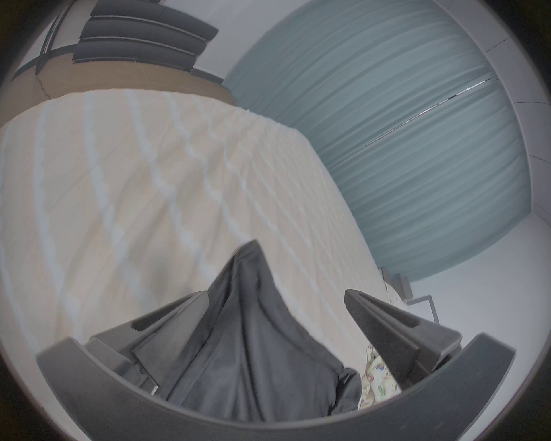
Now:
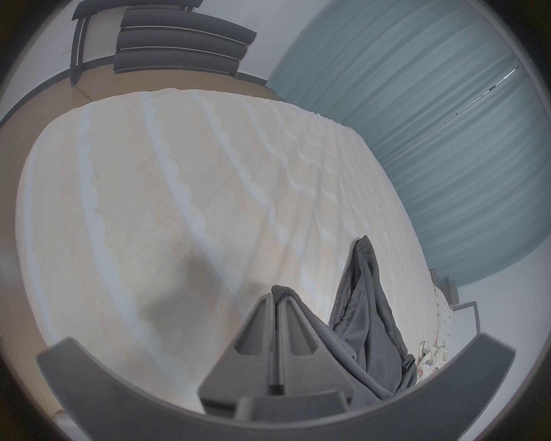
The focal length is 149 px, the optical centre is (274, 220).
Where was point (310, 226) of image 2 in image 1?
[159, 229]
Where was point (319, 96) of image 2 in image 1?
[272, 98]
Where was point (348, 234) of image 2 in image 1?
[234, 239]
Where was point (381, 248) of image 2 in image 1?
[296, 253]
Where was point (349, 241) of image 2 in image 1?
[233, 247]
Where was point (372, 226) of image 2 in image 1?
[284, 228]
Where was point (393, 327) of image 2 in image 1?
[310, 343]
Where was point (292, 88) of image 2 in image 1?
[247, 87]
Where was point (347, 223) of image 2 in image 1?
[235, 225]
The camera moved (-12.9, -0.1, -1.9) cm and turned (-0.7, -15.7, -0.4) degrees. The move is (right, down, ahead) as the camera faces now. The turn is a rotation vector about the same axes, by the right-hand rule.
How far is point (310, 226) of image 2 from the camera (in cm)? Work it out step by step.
Same point in image 1: (159, 229)
Lens distortion: too large to triangulate
Depth ~ 18.6 cm
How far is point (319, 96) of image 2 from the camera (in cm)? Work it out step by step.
Same point in image 1: (272, 98)
Lens distortion: too large to triangulate
Depth ~ 125.4 cm
